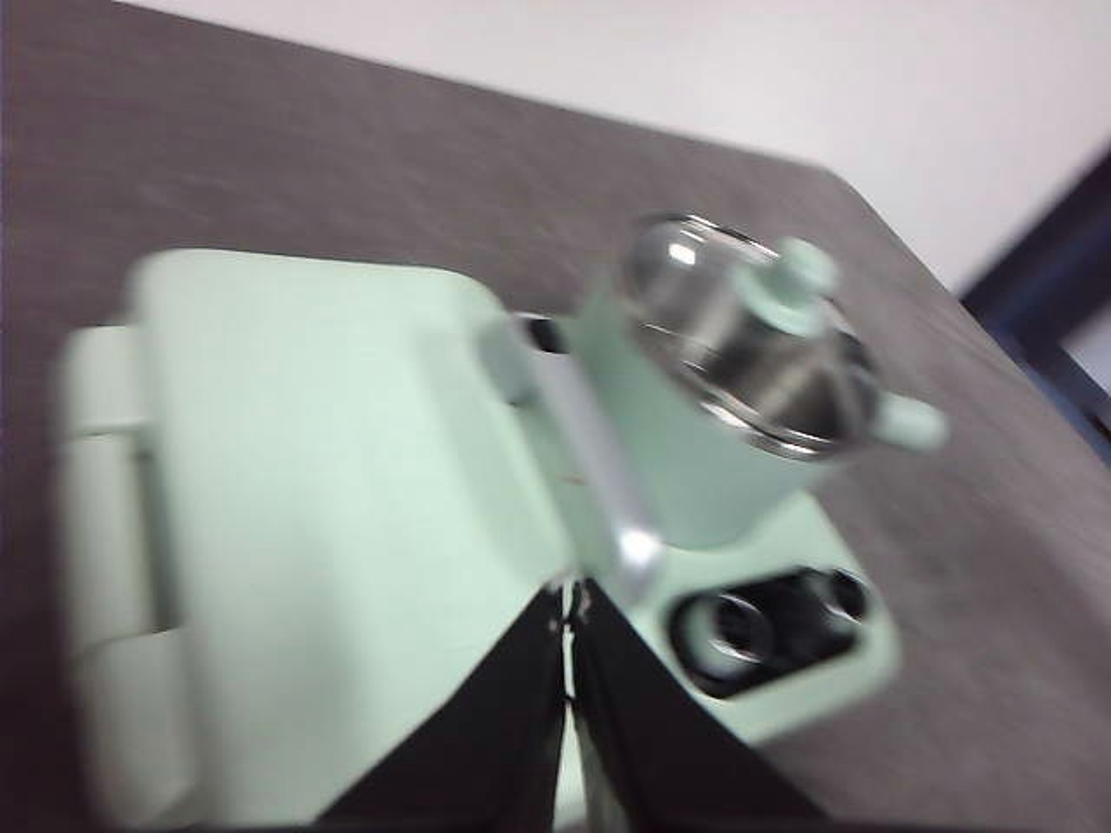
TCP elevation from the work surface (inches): 9.0
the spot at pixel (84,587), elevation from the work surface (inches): 2.4
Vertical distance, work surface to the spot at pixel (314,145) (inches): 0.0
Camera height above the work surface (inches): 12.8
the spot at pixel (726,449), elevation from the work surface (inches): 5.0
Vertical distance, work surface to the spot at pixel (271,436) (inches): 3.4
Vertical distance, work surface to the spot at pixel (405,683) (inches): 3.4
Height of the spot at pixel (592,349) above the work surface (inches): 4.5
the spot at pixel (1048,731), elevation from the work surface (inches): 0.0
